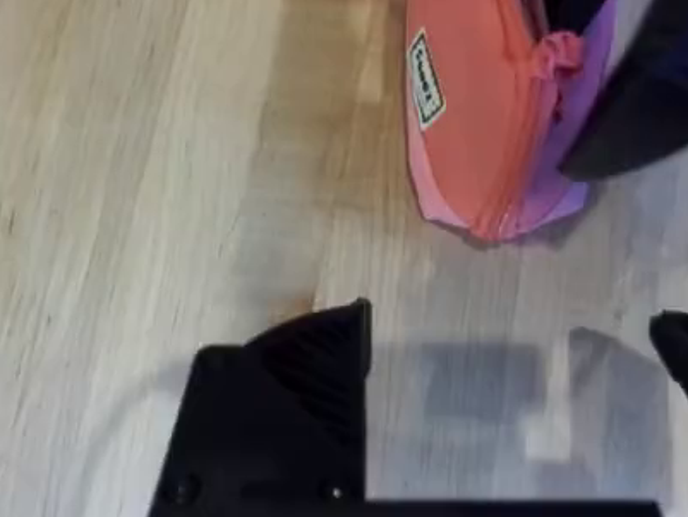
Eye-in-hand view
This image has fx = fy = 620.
Q1. Please tell me the depth of the spot at pixel 26,57 as seen from the camera.
A1. 320 mm

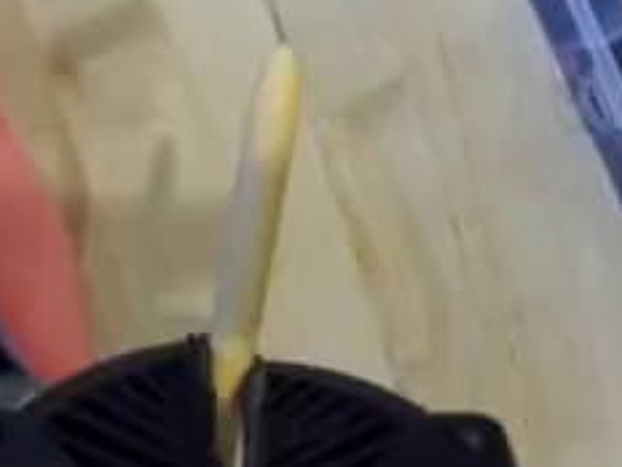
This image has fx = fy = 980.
Q2. Please tell me the depth of the spot at pixel 542,65 as seen from the camera.
A2. 431 mm

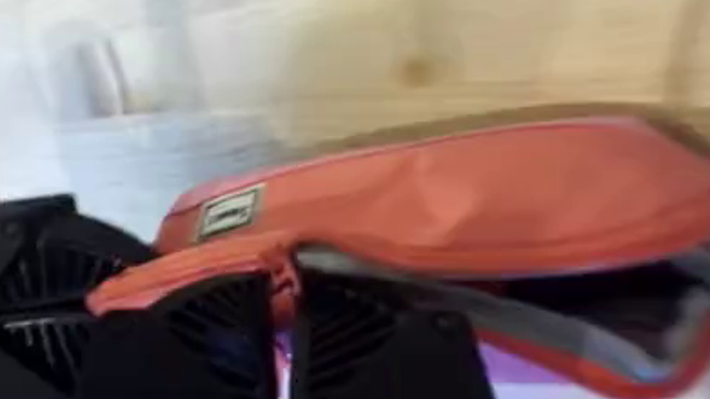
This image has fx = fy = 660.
Q3. Please tell me the depth of the spot at pixel 543,394 as seen from the camera.
A3. 286 mm

